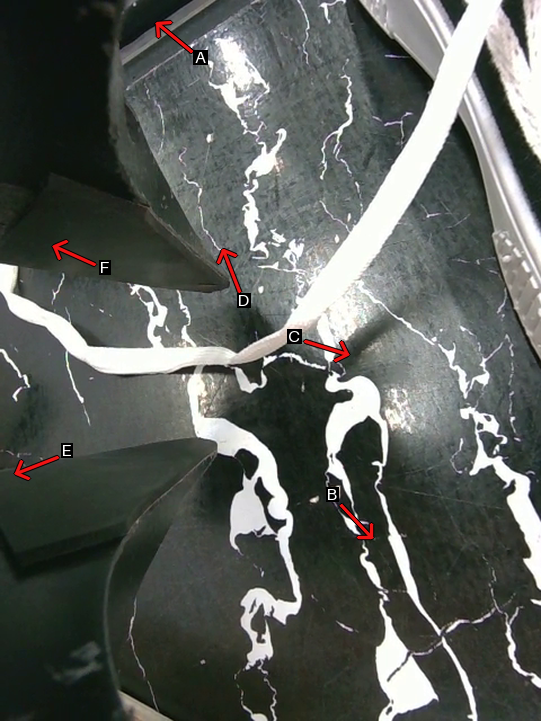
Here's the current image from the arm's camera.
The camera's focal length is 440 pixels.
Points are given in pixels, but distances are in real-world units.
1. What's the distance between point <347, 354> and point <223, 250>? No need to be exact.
Around 6 cm
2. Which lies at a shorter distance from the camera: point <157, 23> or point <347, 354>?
Point <347, 354>
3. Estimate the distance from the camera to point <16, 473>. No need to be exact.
Around 10 cm
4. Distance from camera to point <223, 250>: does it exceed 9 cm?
Yes
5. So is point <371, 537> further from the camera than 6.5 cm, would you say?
Yes
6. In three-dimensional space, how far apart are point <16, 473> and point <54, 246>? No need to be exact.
Around 5 cm
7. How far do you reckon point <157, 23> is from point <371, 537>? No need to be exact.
Around 26 cm
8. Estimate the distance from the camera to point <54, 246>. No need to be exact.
Around 10 cm
